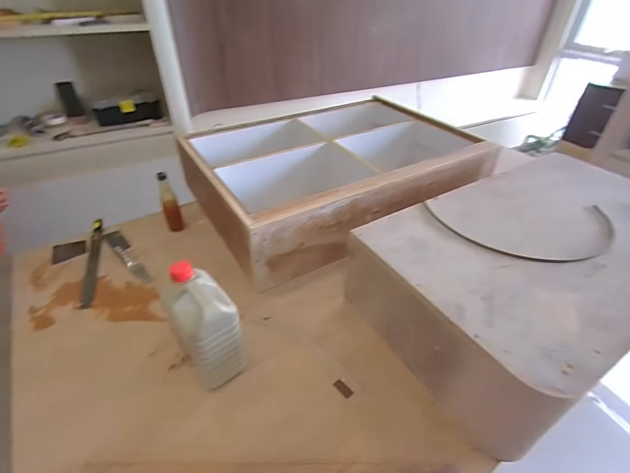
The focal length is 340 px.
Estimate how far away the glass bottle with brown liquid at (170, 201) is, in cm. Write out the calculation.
Opposite edges: (160, 171), (177, 232)
Physical size ~ 20.5 cm
Size in the image = sqrt((177 - 160)**2 + (232 - 171)**2) = 63 px
Depth = focal length * physical size / size in the image = 340 * 20.5 / 63 = 110.6 cm
